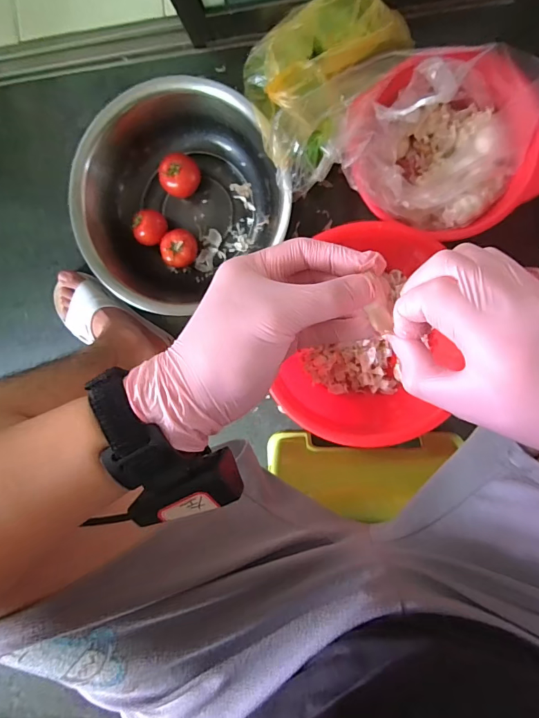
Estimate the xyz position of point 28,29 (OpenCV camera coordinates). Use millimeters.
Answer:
(-490, -672, 812)

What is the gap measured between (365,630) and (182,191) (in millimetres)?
693

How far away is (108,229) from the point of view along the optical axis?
0.726 metres

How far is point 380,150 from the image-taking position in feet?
1.879

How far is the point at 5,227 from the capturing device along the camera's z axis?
2.739 ft

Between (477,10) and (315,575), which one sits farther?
(477,10)

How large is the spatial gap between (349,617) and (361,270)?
0.905ft

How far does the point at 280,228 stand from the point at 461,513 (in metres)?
0.472

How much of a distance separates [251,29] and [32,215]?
0.547 m

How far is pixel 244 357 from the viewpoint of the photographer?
215mm

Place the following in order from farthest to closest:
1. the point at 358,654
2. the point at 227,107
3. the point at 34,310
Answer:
the point at 34,310
the point at 227,107
the point at 358,654

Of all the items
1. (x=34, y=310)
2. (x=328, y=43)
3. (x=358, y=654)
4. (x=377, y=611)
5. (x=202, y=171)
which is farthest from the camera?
(x=34, y=310)

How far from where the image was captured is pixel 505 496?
0.389m

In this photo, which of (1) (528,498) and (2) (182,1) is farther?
(2) (182,1)

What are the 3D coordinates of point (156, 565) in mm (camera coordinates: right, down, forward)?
(-90, 165, 334)

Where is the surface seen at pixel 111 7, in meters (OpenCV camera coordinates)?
(-0.344, -0.767, 0.865)

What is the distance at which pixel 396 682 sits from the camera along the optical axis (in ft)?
0.849

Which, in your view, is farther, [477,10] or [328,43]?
[477,10]

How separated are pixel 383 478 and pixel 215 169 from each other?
634 millimetres

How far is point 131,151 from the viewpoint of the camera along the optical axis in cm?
71.0

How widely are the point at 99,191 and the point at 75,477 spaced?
2.063 feet

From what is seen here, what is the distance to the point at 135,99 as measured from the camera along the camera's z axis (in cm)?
65.5

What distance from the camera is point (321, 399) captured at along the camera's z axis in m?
0.696
